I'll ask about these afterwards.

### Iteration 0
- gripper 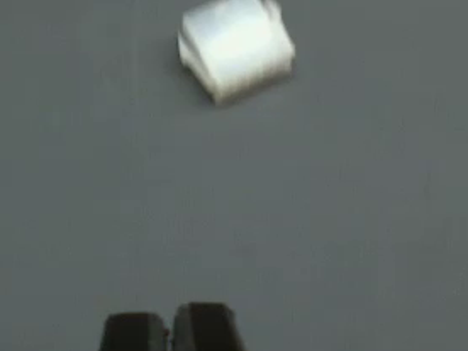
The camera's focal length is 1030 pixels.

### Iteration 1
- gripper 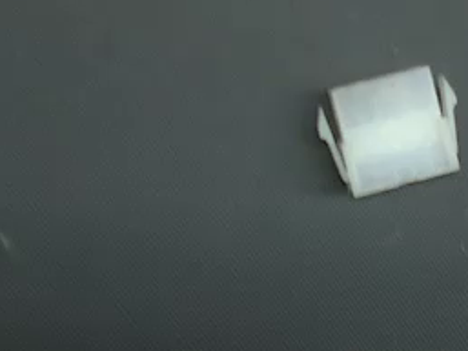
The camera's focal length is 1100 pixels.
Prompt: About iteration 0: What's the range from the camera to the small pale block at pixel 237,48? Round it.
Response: Around 11 inches.

